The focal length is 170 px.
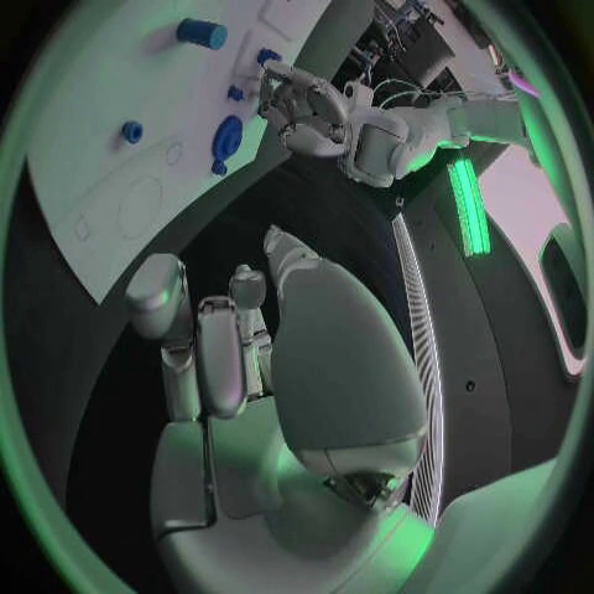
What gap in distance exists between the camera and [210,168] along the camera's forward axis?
8.80 inches

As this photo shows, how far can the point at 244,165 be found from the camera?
330mm

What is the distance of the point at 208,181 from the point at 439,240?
2.38 m

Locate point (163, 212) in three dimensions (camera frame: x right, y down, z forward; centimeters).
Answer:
(-17.4, -9.2, 17.4)

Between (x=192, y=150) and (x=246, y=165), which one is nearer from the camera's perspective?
(x=192, y=150)

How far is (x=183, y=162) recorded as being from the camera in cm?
15.8

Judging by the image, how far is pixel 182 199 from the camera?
200 mm

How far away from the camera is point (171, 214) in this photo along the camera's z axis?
193 mm

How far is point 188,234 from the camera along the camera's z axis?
0.29 meters

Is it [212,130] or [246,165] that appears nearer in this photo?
[212,130]

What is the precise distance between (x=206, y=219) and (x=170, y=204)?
15.6 centimetres

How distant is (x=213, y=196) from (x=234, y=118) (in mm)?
148

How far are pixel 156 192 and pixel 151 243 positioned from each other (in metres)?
0.08

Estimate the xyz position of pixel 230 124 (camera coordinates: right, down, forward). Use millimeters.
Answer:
(-88, -198, 179)

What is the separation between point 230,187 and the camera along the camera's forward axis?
0.35 m

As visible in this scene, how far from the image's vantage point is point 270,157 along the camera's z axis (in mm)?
469

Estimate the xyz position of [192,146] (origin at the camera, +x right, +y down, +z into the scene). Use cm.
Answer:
(-12.6, -15.2, 15.4)

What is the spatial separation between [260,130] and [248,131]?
5.8cm

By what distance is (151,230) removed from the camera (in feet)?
0.55

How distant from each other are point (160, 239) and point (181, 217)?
49 mm
